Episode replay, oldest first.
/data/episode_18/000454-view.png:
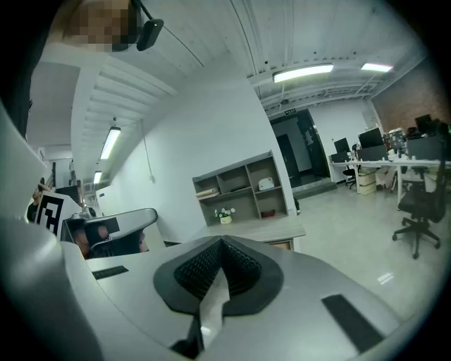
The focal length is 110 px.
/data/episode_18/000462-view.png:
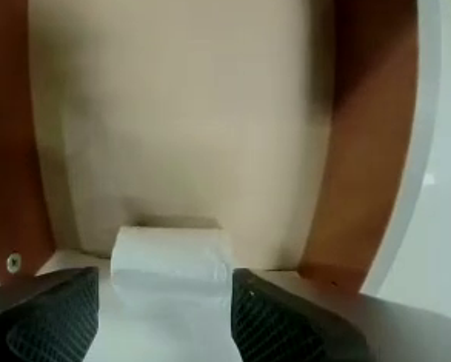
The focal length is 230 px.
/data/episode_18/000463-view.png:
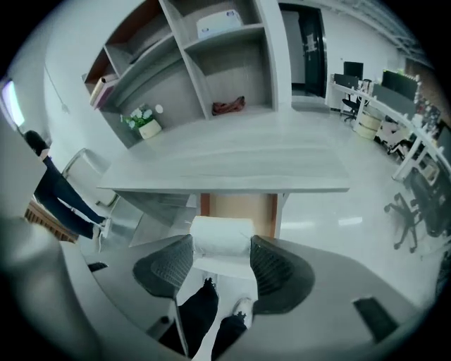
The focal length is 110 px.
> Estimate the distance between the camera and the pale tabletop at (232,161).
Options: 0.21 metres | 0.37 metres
0.21 metres
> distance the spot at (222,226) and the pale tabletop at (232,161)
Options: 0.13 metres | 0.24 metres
0.13 metres
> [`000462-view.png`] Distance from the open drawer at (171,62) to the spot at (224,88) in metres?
0.03 metres
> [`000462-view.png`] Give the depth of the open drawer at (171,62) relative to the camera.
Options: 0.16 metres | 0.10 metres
0.10 metres
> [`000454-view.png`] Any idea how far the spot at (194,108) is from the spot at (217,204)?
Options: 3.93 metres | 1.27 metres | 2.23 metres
1.27 metres
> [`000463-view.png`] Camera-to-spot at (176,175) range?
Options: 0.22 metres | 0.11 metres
0.22 metres
